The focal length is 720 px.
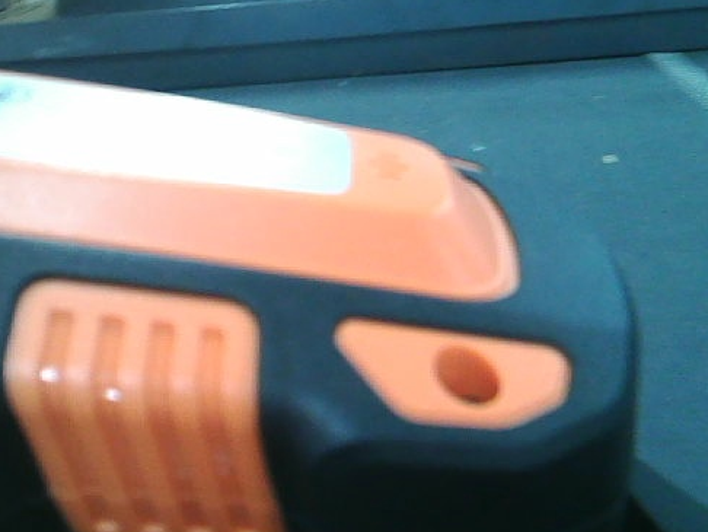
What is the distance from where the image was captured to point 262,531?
6.4cm

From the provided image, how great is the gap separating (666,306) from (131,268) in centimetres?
39.4

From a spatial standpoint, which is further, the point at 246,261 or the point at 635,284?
the point at 635,284

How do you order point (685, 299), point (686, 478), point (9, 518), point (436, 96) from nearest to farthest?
point (9, 518) < point (686, 478) < point (685, 299) < point (436, 96)

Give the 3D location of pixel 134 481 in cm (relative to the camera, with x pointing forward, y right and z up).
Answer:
(6.1, -1.9, -1.8)

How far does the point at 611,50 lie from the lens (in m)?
0.73

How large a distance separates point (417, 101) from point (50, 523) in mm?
647

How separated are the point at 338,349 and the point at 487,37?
714 mm

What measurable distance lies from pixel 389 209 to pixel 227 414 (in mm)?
27

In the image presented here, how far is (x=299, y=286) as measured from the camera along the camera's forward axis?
0.208ft

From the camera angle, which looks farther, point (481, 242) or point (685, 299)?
point (685, 299)

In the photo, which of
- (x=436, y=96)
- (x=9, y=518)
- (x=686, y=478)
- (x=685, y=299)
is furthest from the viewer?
(x=436, y=96)

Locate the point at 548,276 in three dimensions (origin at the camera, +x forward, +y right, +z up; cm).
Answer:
(7.0, 1.9, -0.1)

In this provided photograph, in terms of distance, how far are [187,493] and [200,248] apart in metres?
0.02

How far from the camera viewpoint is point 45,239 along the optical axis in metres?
0.06

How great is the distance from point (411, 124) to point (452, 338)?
0.59 metres

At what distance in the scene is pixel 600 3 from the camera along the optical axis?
2.305 feet

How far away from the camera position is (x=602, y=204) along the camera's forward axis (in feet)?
1.64

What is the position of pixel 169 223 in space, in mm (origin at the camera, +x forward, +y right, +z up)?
(66, -17, 4)

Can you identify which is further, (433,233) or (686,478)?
(686,478)

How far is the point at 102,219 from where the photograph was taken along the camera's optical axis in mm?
65

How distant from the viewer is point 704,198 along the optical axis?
0.50 metres

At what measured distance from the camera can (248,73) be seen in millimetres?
740
